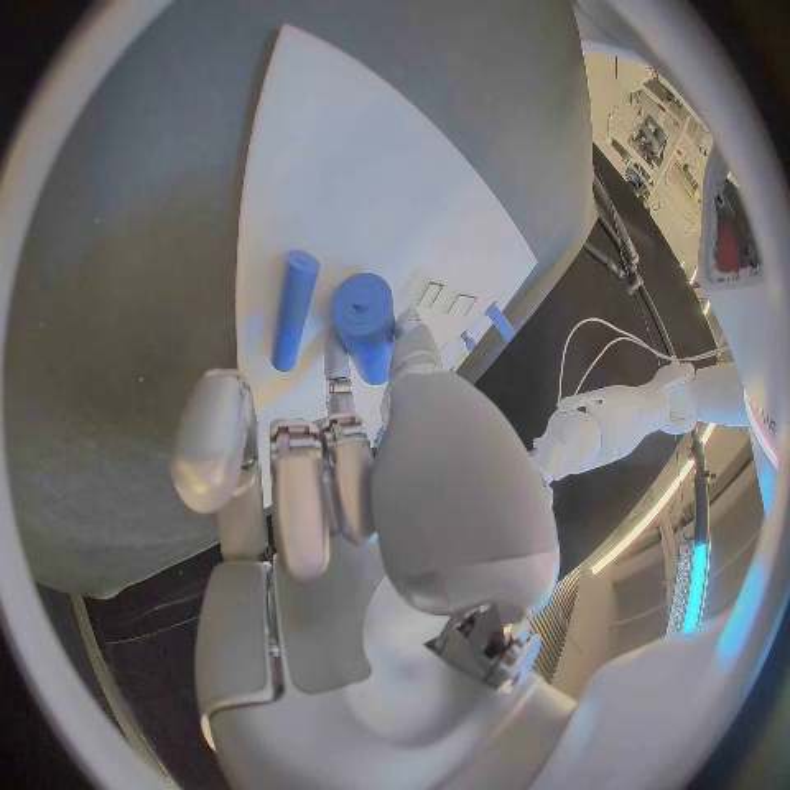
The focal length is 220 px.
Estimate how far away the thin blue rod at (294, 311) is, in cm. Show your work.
Physical size ≈ 4.8 cm
Edges: (285, 371), (304, 253)
Size in pixels = √((304 - 285)² + (371 - 253)²) = 120 px
Depth = focal length × physical size / size in pixels = 220 × 4.8 / 120 = 8.8 cm
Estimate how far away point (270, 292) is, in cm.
8.7
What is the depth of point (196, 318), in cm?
7.2
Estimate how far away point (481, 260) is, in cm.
17.6
